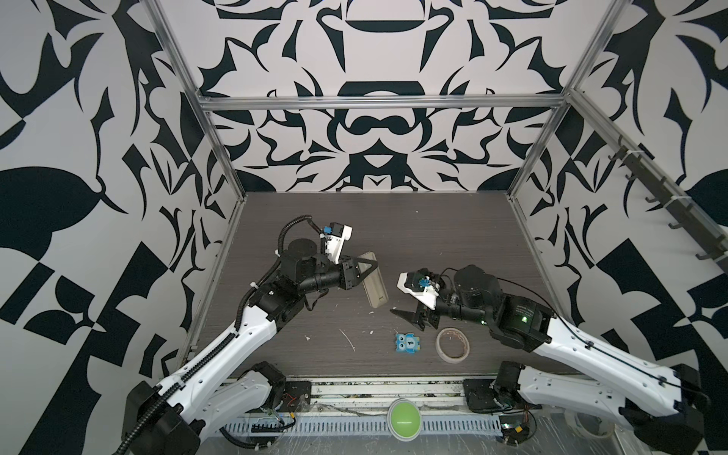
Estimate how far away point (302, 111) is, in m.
0.988
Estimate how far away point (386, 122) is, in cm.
102.2
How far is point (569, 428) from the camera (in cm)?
70.9
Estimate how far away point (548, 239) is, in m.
1.052
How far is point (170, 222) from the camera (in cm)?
84.0
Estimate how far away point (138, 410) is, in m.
0.390
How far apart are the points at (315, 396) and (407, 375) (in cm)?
25.7
